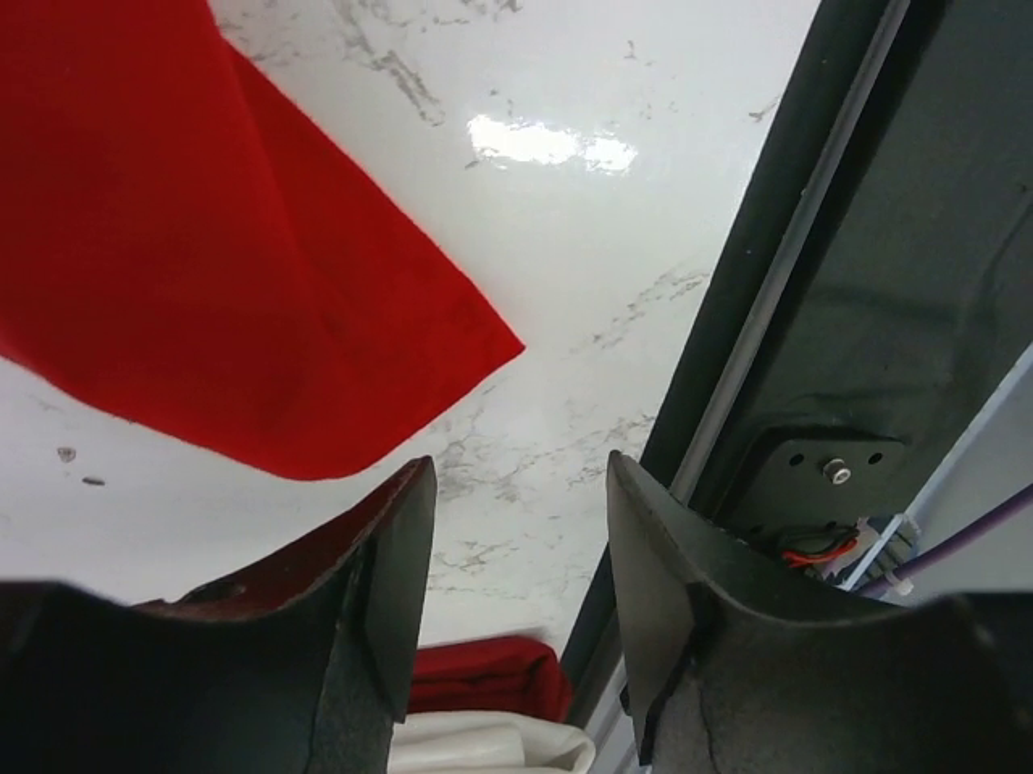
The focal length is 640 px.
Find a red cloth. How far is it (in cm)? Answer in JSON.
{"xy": [213, 281], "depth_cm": 15.0}
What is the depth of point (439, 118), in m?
0.149
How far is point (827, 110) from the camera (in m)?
0.175
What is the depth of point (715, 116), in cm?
16.6
